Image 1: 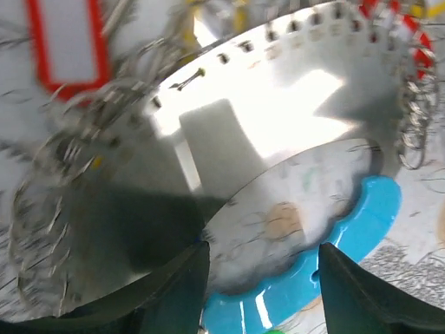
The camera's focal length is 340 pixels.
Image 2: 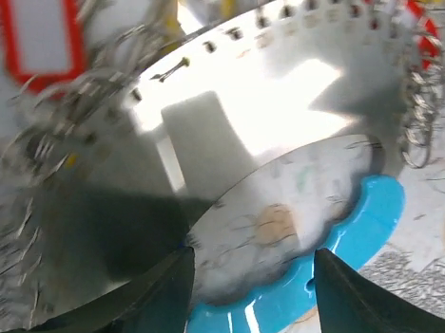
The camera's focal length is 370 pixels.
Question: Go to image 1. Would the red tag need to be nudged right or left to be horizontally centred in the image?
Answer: Right

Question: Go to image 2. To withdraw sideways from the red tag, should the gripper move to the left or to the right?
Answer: Right

